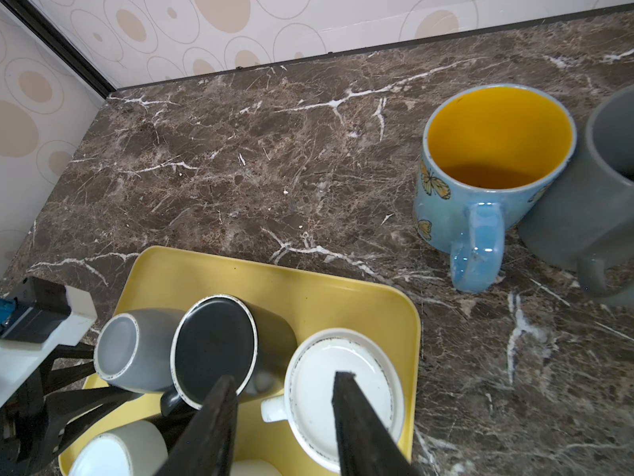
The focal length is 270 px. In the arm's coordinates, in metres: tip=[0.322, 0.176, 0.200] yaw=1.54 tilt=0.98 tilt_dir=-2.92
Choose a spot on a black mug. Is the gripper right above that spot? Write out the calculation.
Black mug: at (214, 350)
Spot straight below the gripper: (352, 381)
Gap right in the image ≈ -0.092 m
Gap up in the image ≈ 0.022 m
Image right, in the arm's axes = (cos(yaw), sin(yaw)) = (cos(1.54), sin(1.54)) = (0.031, 1.000)
Image up, in the arm's axes = (-sin(yaw), cos(yaw)) = (-1.000, 0.031)
Move = gap right * image right + gap up * image up = -0.092 * (0.031, 1.000) + 0.022 * (-1.000, 0.031) = (-0.025, -0.091) m
New position = tip + move = (0.322, 0.176) + (-0.025, -0.091) = (0.297, 0.085) m
Distance to move = sqrt((-0.025)^2 + (-0.091)^2) = 0.094 m
Lined up (within 0.02 m)? 0.094 >= 0.02, so no
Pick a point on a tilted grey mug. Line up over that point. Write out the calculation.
Tilted grey mug: at (136, 350)
Spot straight below the gripper: (352, 381)
Gap right in the image ≈ -0.164 m
Gap up in the image ≈ 0.024 m
Image right, in the arm's axes = (cos(yaw), sin(yaw)) = (cos(1.54), sin(1.54)) = (0.031, 1.000)
Image up, in the arm's axes = (-sin(yaw), cos(yaw)) = (-1.000, 0.031)
Move = gap right * image right + gap up * image up = -0.164 * (0.031, 1.000) + 0.024 * (-1.000, 0.031) = (-0.029, -0.163) m
New position = tip + move = (0.322, 0.176) + (-0.029, -0.163) = (0.293, 0.013) m
Distance to move = sqrt((-0.029)^2 + (-0.163)^2) = 0.166 m
Lined up to begin with (within 0.02 m)? 0.166 >= 0.02, so no
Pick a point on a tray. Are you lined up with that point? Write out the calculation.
Tray: at (317, 288)
Spot straight below the gripper: (352, 381)
Gap right in the image ≈ -0.028 m
Gap up in the image ≈ 0.086 m
Image right, in the arm's axes = (cos(yaw), sin(yaw)) = (cos(1.54), sin(1.54)) = (0.031, 1.000)
Image up, in the arm's axes = (-sin(yaw), cos(yaw)) = (-1.000, 0.031)
Move = gap right * image right + gap up * image up = -0.028 * (0.031, 1.000) + 0.086 * (-1.000, 0.031) = (-0.087, -0.025) m
New position = tip + move = (0.322, 0.176) + (-0.087, -0.025) = (0.235, 0.151) m
Distance to move = sqrt((-0.087)^2 + (-0.025)^2) = 0.091 m
Lined up (within 0.02 m)? 0.091 >= 0.02, so no
